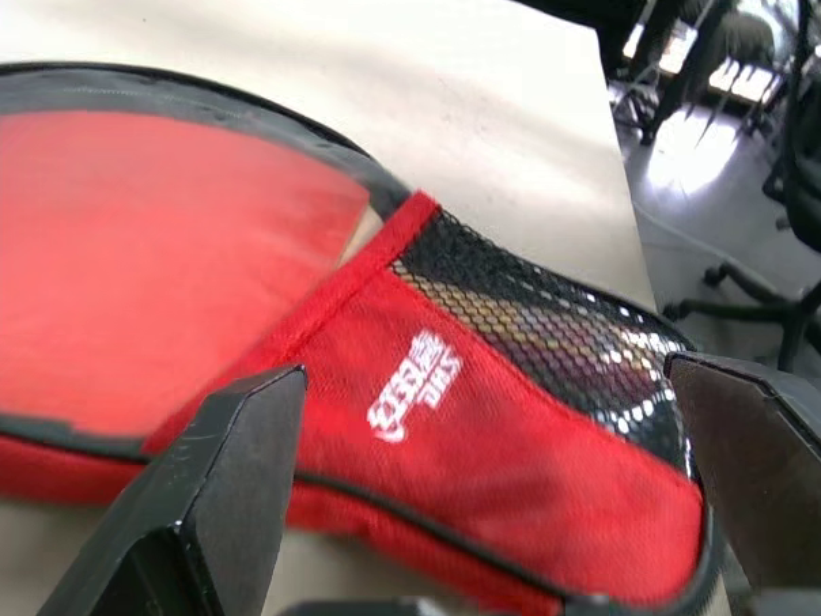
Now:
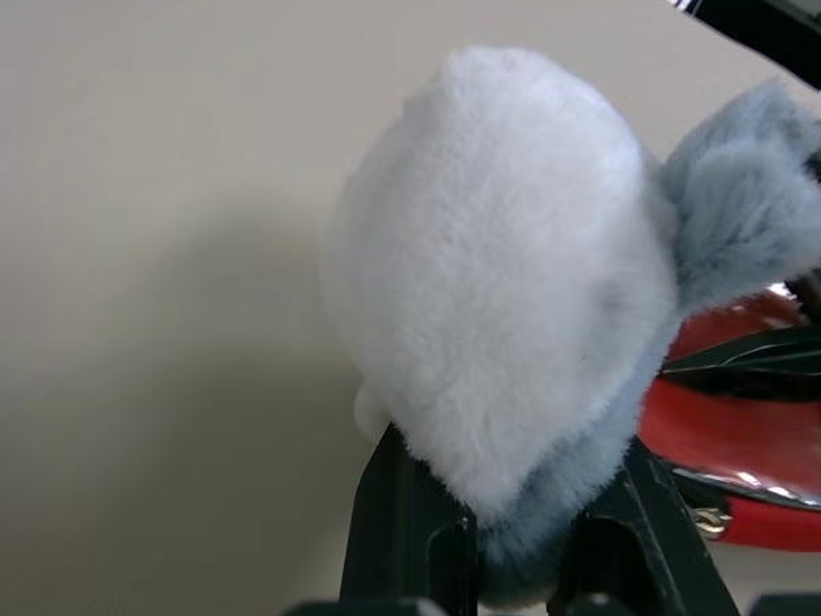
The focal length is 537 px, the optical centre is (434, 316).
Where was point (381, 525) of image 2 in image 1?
on the gripper
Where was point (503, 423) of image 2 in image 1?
out of view
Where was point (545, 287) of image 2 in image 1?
out of view
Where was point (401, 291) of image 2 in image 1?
out of view
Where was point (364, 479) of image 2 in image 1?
on the gripper
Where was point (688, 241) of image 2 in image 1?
out of view
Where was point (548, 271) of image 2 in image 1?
out of view
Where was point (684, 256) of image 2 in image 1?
out of view
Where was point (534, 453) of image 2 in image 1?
out of view
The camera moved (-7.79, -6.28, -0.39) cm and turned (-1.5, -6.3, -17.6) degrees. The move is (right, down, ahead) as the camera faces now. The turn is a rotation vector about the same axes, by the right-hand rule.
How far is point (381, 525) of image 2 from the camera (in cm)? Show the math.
Same point in image 1: it moves with the camera, so can't triangulate
Depth by eye ≈ 6.0 cm
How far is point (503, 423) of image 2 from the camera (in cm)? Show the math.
Same point in image 1: out of view, so can't triangulate
Depth by eye ≈ 6.0 cm
